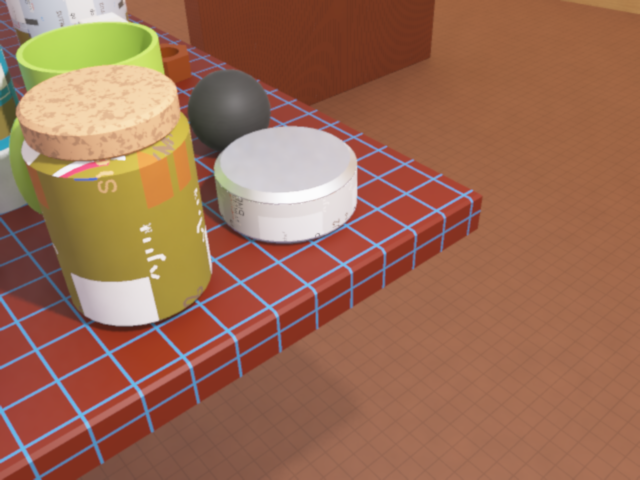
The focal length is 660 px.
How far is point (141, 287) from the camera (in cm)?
30.9
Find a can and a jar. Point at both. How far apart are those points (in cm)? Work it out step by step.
Can: pixel (286, 184), depth: about 36.6 cm
Jar: pixel (118, 191), depth: about 27.6 cm
Gap in the image plane: about 6.7 cm
Depth gap = 36.6 - 27.6 = 9.0 cm
Distance = sqrt(gap in the image plane^2 + depth gap^2) = sqrt(6.7^2 + 9.0^2) = 11.2 cm
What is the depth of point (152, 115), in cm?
27.3
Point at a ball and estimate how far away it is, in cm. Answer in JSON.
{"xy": [227, 108], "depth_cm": 42.5}
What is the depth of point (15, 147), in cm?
32.9
